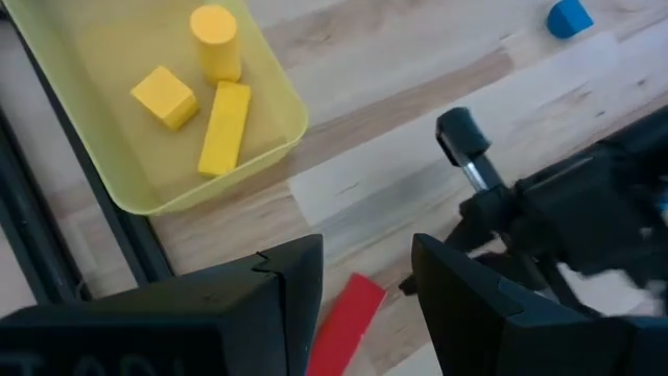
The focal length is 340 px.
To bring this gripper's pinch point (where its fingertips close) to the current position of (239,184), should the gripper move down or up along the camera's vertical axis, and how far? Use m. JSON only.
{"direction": "up", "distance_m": 0.025}

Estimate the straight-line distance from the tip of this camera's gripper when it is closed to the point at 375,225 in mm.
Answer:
183

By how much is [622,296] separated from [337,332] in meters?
0.291

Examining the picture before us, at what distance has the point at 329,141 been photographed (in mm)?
294

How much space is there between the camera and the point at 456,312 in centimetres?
7.5

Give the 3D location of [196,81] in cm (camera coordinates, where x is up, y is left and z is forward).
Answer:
(9.0, 11.5, 27.6)

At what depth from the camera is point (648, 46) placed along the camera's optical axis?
0.397m

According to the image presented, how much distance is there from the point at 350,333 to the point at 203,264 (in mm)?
127

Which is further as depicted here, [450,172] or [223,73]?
[450,172]

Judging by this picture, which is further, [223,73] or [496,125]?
[496,125]

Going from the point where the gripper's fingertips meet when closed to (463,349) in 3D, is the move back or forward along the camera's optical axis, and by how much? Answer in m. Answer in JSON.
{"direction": "back", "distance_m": 0.038}

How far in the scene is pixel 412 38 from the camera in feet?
1.080

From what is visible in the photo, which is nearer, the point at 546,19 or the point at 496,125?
the point at 496,125

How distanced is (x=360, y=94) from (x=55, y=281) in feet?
0.893

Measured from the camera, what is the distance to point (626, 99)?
1.236 ft

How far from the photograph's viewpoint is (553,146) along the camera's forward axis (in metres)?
0.344

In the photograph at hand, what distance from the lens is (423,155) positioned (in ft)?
1.020

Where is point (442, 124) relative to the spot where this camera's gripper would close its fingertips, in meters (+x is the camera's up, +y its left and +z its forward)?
(0.065, -0.062, 0.122)

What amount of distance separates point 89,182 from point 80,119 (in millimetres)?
61

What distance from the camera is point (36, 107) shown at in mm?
250

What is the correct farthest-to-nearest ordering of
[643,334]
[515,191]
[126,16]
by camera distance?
[126,16]
[515,191]
[643,334]

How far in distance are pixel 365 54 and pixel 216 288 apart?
30.2 cm

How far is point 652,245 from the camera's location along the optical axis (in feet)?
0.535

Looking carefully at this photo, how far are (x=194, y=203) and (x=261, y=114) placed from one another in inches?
3.57

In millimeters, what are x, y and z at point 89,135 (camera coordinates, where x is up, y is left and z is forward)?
(34, 151, 203)

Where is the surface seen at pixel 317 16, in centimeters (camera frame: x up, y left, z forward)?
(16.2, 1.8, 31.1)

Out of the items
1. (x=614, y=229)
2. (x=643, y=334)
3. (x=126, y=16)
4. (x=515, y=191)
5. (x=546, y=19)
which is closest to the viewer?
(x=643, y=334)
